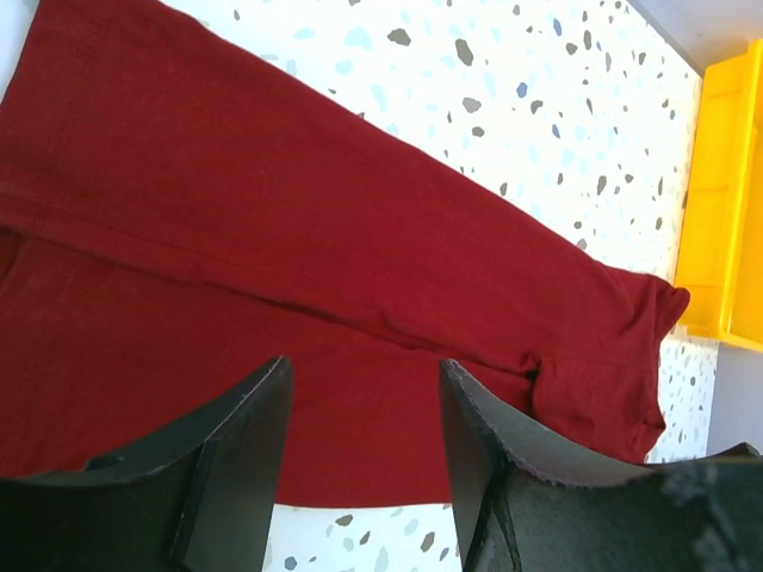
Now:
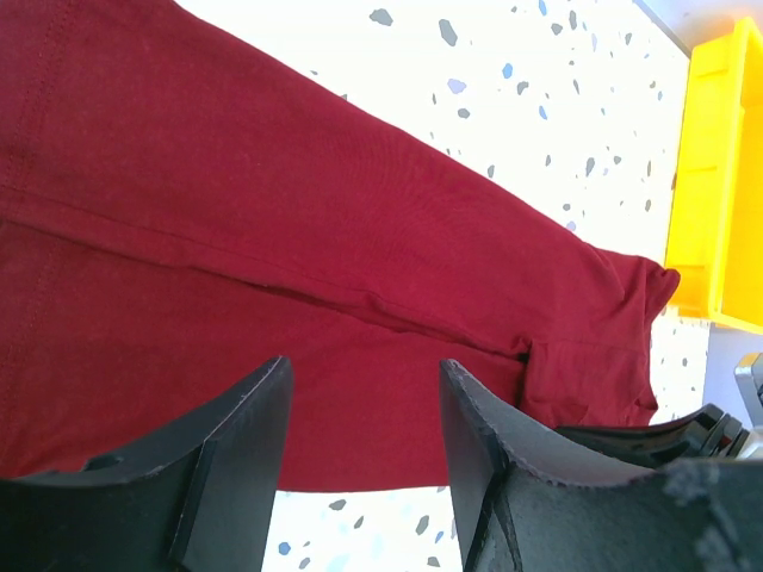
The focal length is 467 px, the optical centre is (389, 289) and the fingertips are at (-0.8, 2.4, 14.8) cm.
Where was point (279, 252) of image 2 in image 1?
[293, 268]
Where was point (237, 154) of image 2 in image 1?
[256, 171]
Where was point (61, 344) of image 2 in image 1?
[79, 358]
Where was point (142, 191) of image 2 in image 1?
[163, 208]
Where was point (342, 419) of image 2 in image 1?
[351, 435]
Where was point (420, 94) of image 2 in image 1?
[435, 112]
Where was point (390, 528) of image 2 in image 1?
[396, 544]
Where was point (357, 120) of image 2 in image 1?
[373, 139]
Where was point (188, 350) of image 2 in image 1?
[202, 365]
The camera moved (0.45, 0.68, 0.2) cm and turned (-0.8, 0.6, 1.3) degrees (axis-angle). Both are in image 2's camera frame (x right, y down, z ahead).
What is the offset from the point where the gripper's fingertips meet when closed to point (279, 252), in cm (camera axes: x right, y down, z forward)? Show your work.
Same point in image 1: (293, 268)
Lens distortion: small
Without the rotation = (293, 268) rotated by (0.8, -0.6, -1.3) degrees = (287, 264)
Parallax in y = 264 − 252 = 12 px
Pixels from centre = 264 − 289 = -25 px
Depth = (focal length × move down − pixels from centre × move ahead) ÷ parallax = (467 × 0.68 − (-25) × 0.2) ÷ 12 = (317.56 − (-5)) ÷ 12 = 322.56 ÷ 12 = 26.9 cm
Right of the camera = (x − centre x) × depth ÷ focal length = (279 − 389) × 26.9 ÷ 467 = -6.3 cm
Down from the camera = (y − centre y) × depth ÷ focal length = (252 − 289) × 26.9 ÷ 467 = -2.1 cm
Offset = (right, down, depth) − fingertips = (-6.3, -2.1, 26.9) − (-0.8, 2.4, 14.8) = (-5.5, -4.5, 12.1) cm
Would closing now pinch that exact spot? no
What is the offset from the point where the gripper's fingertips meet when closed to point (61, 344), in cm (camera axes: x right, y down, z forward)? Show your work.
Same point in image 1: (79, 358)
Lens distortion: small
Without the rotation = (79, 358) rotated by (0.8, -0.6, -1.3) degrees = (74, 359)
Parallax in y = 359 − 344 = 15 px
Pixels from centre = 359 − 289 = 70 px
Depth = (focal length × move down − pixels from centre × move ahead) ÷ parallax = (467 × 0.68 − 70 × 0.2) ÷ 15 = (317.56 − 14) ÷ 15 = 303.56 ÷ 15 = 20.2 cm
Right of the camera ≈ -14.4 cm
Down from the camera ≈ 2.4 cm
Offset = (right, down, depth) − fingertips = (-14.4, 2.4, 20.2) − (-0.8, 2.4, 14.8) = (-13.6, 0.0, 5.4) cm
Would closing now pinch that exact spot? no
